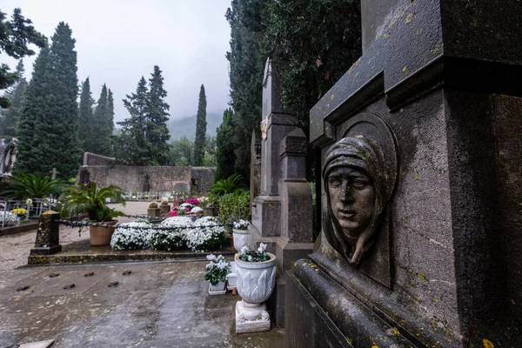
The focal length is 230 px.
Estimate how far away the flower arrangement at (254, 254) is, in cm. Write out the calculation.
Edge pixels: (238, 257), (267, 253)
Real size ≈ 37.0 cm
Size in pixels = √((267 − 238)² + (257 − 253)²) = 29 px
Distance from the camera = focal length × real size / size in pixels = 230 × 37.0 / 29 = 293.4 cm
